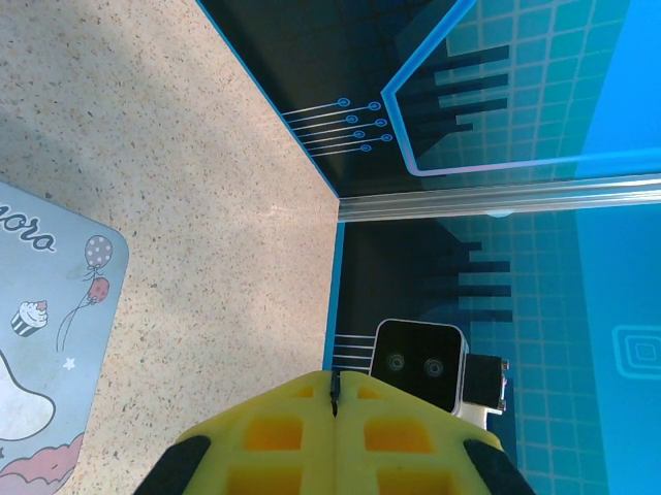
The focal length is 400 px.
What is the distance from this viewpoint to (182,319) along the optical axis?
36.7 centimetres

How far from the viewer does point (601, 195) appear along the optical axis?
660 millimetres

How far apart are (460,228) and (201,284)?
20.18 inches

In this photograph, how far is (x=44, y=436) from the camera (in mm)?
177

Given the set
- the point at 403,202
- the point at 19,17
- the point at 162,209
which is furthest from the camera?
the point at 403,202

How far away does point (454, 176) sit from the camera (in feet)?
2.334

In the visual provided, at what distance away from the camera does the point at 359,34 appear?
455 mm

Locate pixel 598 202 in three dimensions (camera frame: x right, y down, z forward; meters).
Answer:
(0.448, -0.074, 0.666)

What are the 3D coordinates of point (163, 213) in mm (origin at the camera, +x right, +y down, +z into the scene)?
(-146, -29, 350)

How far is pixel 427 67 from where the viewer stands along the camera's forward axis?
0.492m

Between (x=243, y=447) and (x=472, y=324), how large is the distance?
26.47 inches

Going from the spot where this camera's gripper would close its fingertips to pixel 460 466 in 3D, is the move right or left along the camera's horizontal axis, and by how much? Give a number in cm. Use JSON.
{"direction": "right", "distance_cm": 1.7}

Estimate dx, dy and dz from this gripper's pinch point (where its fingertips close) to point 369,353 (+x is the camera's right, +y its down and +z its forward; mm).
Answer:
(68, 157, 629)

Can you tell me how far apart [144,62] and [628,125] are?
60.5 cm

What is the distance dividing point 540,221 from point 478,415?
61.1 cm

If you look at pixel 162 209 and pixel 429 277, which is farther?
pixel 429 277

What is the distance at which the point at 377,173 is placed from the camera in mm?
725

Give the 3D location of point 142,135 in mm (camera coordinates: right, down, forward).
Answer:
(-156, -92, 330)

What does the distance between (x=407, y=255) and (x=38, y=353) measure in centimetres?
65.2

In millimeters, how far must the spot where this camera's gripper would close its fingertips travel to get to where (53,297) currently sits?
156

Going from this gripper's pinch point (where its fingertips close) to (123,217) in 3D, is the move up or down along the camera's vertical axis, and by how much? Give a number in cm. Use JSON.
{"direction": "up", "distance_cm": 5.7}

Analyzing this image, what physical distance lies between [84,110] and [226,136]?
172mm

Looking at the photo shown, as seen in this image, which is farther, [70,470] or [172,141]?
[172,141]

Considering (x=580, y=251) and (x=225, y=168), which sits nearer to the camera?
(x=225, y=168)

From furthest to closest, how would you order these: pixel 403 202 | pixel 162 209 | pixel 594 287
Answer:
pixel 403 202
pixel 594 287
pixel 162 209

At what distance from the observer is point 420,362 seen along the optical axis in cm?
19.0

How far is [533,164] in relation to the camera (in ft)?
2.137
